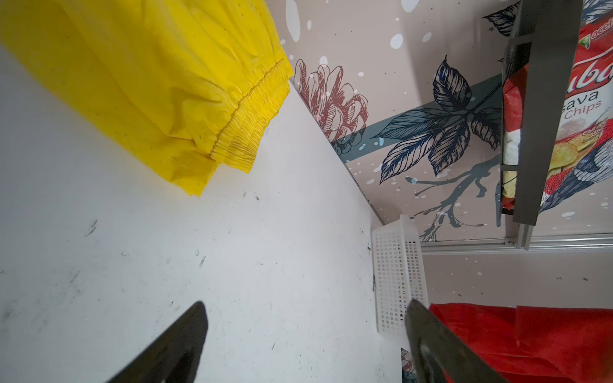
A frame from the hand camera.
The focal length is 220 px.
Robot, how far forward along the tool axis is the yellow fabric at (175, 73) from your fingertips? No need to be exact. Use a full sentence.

Depth-wise, along the approach, the yellow fabric at (175, 73) lies in front of the fingers by 0.18 metres.

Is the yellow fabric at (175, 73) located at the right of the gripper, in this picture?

nope

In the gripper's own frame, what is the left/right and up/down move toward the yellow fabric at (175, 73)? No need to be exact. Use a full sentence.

The sideways and vertical offset from the gripper's axis to the yellow fabric at (175, 73) is 0.13 metres to the left and 0.09 metres up.

